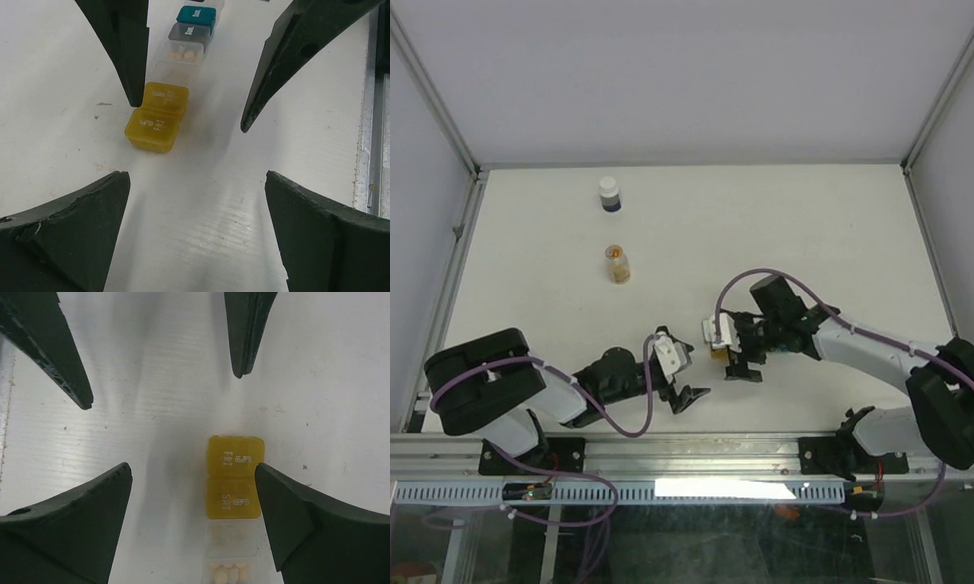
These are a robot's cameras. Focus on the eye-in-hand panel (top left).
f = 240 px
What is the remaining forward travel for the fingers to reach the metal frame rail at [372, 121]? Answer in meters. Still 0.071m.
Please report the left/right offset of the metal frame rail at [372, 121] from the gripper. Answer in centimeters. 15.5cm to the right, approximately.
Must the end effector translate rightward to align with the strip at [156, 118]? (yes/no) No.
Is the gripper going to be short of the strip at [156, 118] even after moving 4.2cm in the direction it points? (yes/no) Yes.
